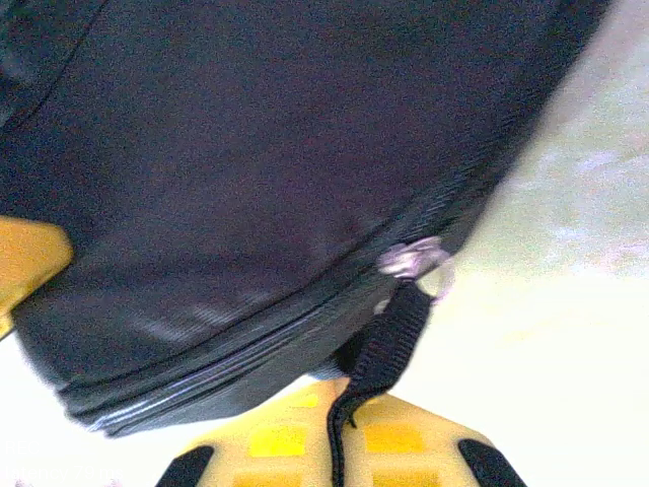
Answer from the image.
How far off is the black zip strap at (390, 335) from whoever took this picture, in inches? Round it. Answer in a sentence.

The camera is 4 in from the black zip strap at (390, 335).

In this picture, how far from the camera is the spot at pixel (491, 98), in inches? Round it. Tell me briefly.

Around 6 in.

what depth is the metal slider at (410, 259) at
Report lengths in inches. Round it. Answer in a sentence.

Its depth is about 5 in.

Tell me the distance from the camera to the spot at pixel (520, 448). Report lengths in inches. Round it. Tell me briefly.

Estimated at 6 in.

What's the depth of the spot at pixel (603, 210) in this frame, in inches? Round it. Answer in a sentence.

That's 6 in.

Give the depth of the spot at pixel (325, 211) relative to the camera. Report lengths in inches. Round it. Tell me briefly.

Roughly 6 in.

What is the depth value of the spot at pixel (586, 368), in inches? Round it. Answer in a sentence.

The camera is 6 in from the spot at pixel (586, 368).

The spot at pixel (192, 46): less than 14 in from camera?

yes

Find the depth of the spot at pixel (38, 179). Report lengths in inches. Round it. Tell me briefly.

Estimated at 8 in.

